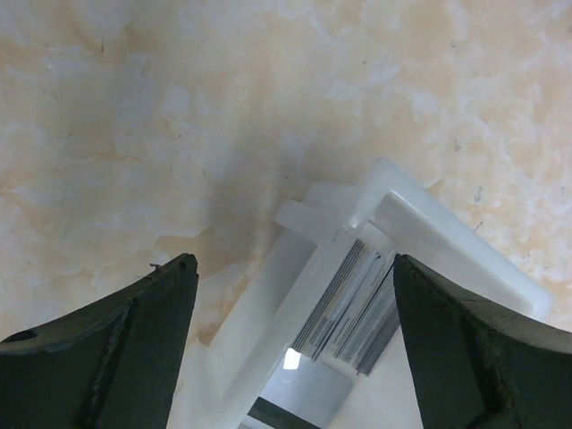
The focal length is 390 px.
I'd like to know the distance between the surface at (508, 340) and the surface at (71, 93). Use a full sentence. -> Measured point to point, the surface at (508, 340) and the surface at (71, 93) are 196 mm apart.
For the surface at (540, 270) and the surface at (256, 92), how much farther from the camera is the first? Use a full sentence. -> The front-to-back separation from the surface at (256, 92) back to the surface at (540, 270) is 78 mm.
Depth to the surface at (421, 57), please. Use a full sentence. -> By my estimate, the surface at (421, 57) is 230 mm from the camera.
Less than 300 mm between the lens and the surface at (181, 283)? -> Yes
